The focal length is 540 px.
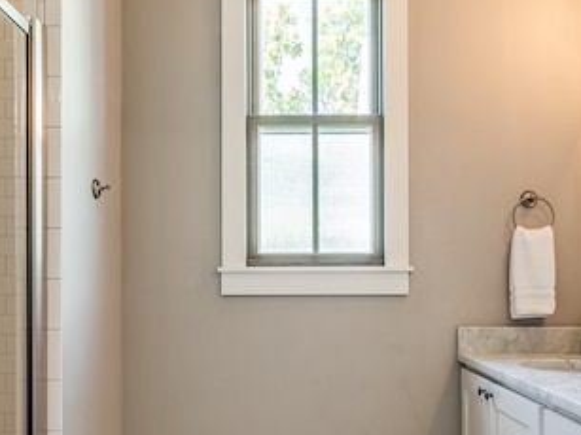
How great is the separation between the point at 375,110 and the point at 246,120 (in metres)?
0.52

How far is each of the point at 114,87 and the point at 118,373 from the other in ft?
3.55

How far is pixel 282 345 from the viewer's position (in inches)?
81.9

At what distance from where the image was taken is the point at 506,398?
1.49m

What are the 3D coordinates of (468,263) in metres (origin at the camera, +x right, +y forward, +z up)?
(0.70, 2.08, -0.19)

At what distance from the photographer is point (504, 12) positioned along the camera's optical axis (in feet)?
7.18

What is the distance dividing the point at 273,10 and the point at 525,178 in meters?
1.22

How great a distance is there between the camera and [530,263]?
2.00 meters

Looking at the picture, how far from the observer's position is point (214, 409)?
2061mm

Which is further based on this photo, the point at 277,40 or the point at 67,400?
the point at 277,40

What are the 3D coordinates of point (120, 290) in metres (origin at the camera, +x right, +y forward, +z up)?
(-0.65, 2.12, -0.29)

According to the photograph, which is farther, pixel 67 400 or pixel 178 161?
pixel 178 161

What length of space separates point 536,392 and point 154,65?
180cm

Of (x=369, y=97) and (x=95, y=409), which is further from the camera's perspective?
(x=369, y=97)

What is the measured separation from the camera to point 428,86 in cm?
218

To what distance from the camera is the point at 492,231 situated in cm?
209

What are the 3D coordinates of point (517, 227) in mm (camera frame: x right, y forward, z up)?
(883, 2064, -45)

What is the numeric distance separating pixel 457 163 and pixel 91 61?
53.9 inches

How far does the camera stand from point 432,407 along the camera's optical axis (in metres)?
2.00

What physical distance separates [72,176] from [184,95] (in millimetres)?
640

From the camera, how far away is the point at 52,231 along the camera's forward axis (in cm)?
166
